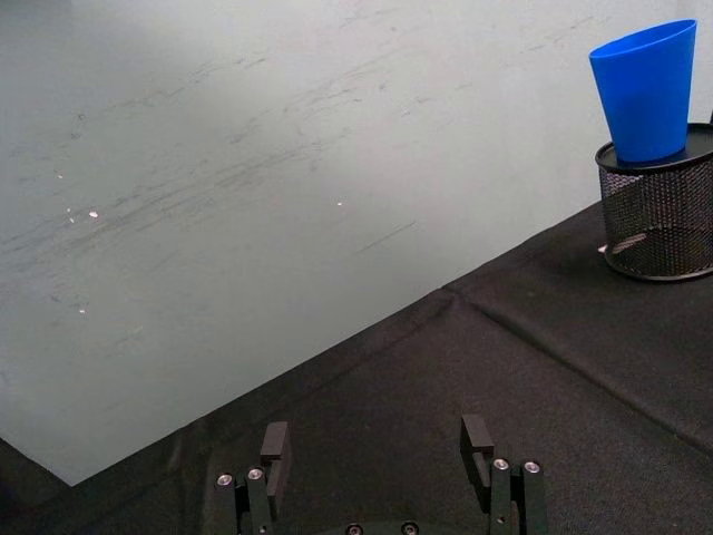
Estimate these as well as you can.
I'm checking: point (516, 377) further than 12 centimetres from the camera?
yes
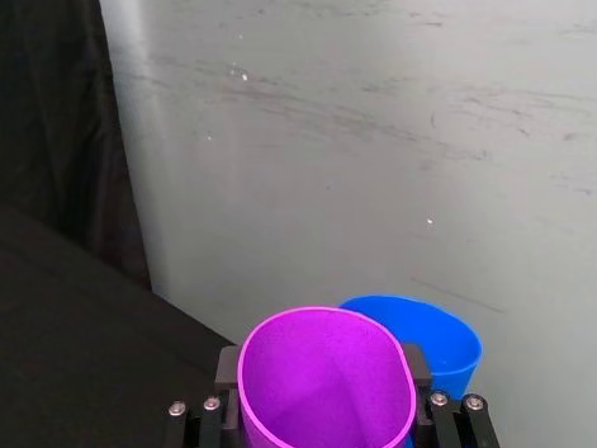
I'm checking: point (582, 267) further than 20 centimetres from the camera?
yes
